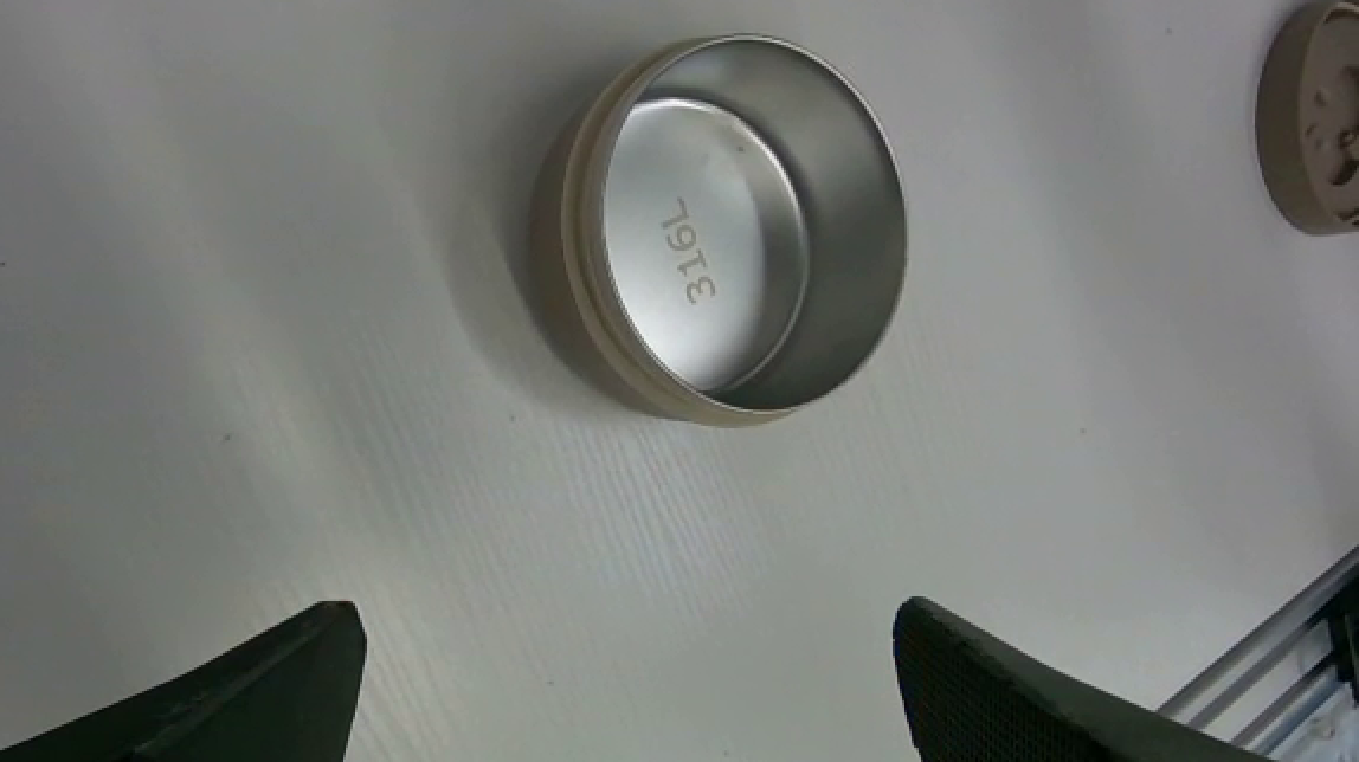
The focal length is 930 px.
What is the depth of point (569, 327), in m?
0.290
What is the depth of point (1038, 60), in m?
0.379
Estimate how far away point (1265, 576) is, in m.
0.489
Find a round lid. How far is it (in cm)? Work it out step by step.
Pixel: (1312, 79)
Endpoints: (1306, 3), (1306, 233)
Span in pixels = 233 - 3 = 230 px
Actual span: about 10.7 cm
Distance = focal length * actual span / span in pixels = 930 * 10.7 / 230 = 43.3 cm
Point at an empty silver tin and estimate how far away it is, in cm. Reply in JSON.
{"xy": [732, 221], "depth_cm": 32.1}
